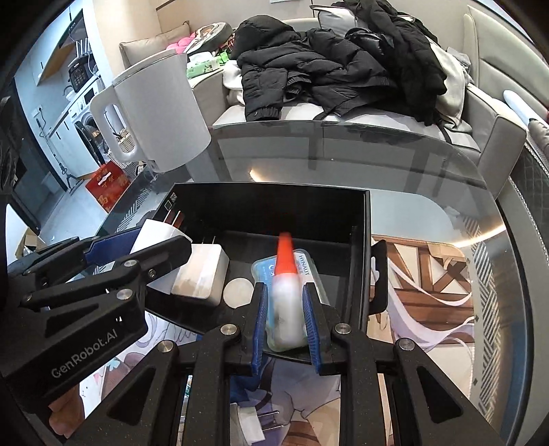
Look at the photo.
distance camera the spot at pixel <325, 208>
6.3 in
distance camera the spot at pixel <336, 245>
7.7 in
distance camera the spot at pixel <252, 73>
24.0 in
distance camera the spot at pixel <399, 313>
6.0 in
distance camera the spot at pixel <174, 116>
11.0 in
